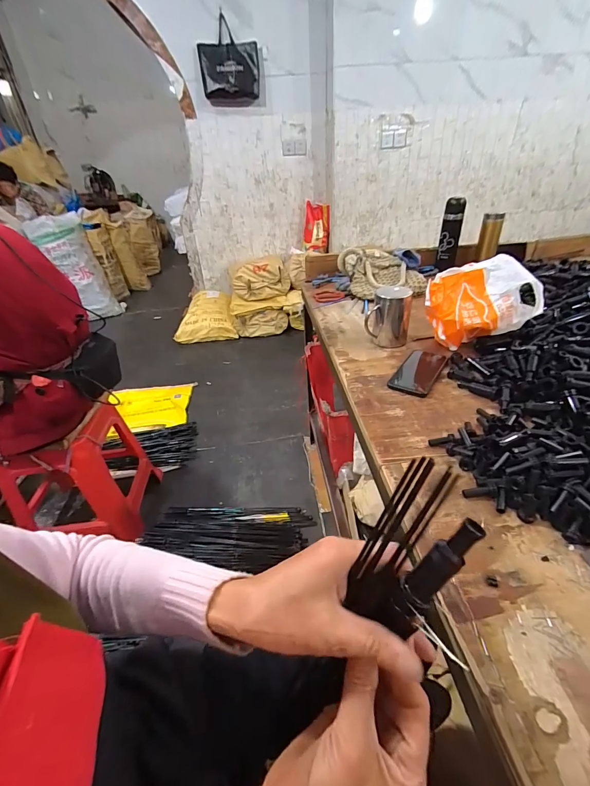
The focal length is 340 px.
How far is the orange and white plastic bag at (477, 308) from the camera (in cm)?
71.2
